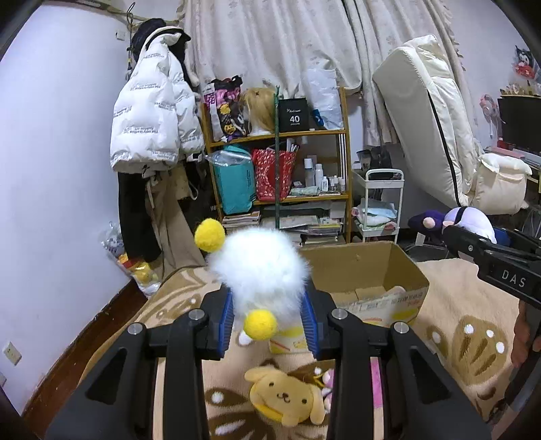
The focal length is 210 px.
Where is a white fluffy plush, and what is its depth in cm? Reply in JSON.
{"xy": [262, 268], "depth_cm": 9.5}
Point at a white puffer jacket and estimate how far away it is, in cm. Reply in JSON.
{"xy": [156, 126], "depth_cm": 64.5}
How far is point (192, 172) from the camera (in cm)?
111.9
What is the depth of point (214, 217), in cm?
115.5
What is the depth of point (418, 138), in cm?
68.5
